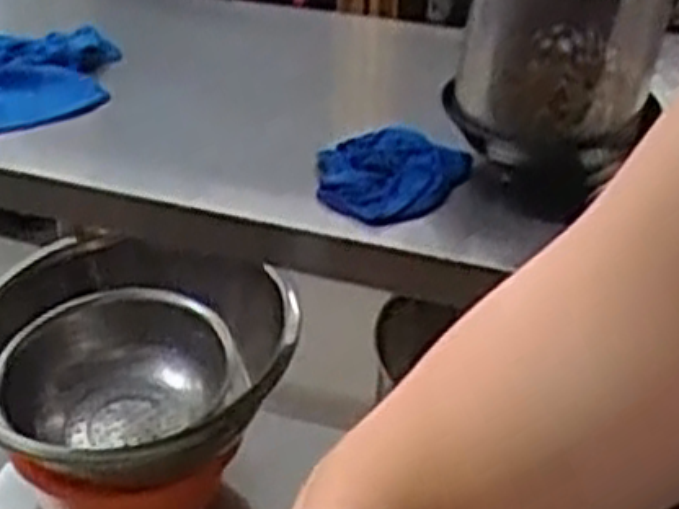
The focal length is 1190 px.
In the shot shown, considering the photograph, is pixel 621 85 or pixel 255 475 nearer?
pixel 621 85

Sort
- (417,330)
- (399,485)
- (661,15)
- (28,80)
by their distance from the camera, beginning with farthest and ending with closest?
(417,330) → (28,80) → (661,15) → (399,485)

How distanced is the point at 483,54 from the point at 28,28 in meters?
0.648

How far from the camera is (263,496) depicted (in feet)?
5.454

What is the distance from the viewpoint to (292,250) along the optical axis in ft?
3.599

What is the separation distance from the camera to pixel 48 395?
5.188 feet

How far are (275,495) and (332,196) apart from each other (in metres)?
0.705

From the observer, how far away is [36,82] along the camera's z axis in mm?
1279

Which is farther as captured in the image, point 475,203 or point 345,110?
point 345,110

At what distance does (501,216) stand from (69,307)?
72.3cm

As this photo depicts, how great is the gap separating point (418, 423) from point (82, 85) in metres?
0.998

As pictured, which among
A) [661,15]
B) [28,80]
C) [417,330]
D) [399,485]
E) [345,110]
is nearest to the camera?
[399,485]

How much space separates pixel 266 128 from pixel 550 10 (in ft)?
2.169

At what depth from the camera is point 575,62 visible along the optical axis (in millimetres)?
1075

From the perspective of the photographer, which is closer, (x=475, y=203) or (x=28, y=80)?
(x=475, y=203)

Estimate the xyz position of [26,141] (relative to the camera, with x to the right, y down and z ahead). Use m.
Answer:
(-0.328, -0.119, 1.225)

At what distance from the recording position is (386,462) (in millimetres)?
400

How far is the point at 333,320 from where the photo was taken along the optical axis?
1.641 meters

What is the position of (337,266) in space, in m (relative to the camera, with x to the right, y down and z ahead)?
(-0.003, 0.011, 1.114)

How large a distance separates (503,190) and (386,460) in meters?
0.789

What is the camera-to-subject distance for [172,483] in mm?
1544

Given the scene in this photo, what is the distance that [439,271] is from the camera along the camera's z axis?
116.2 cm

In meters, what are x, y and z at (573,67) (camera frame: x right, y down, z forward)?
(0.204, -0.164, 1.078)
